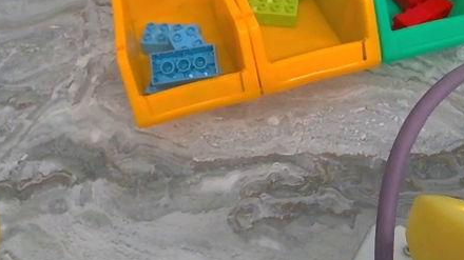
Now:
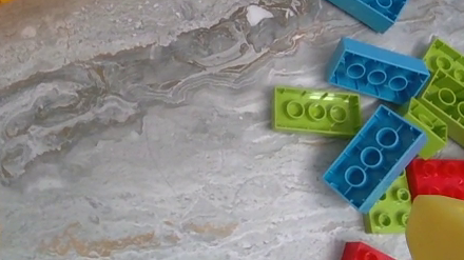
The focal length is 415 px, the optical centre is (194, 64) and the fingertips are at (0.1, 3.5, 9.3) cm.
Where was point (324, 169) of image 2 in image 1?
out of view
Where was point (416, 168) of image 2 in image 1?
out of view
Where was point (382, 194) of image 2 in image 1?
out of view
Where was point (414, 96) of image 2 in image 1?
out of view
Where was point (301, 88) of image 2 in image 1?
out of view
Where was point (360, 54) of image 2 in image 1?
out of view
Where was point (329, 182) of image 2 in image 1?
out of view
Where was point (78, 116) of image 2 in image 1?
[301, 196]
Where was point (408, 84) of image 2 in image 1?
out of view
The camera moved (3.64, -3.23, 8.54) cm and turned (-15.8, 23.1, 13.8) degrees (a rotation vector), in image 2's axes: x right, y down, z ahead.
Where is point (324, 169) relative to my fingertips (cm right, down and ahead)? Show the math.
Match in image 1: out of view, so can't triangulate
Depth by eye ≈ 29.1 cm
Right of the camera = (x − centre x) × depth / focal length = (324 − 194) × 29.1 / 415 = 9.1 cm
Down from the camera = (y − centre y) × depth / focal length = (169 − 64) × 29.1 / 415 = 7.4 cm
From the fingertips = (right, down, depth) − fingertips = (9.1, 7.4, 29.1) − (0.1, 3.5, 9.3) = (9.0, 3.9, 19.8) cm
Between the fingers? no
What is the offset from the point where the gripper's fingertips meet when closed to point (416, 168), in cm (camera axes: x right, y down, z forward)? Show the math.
Match in image 1: out of view, so can't triangulate
Depth by eye ≈ 27.9 cm
Right of the camera = (x − centre x) × depth / focal length = (416 − 194) × 27.9 / 415 = 14.9 cm
Down from the camera = (y − centre y) × depth / focal length = (168 − 64) × 27.9 / 415 = 7.0 cm
From the fingertips = (right, down, depth) − fingertips = (14.9, 7.0, 27.9) − (0.1, 3.5, 9.3) = (14.8, 3.5, 18.6) cm
Between the fingers? no
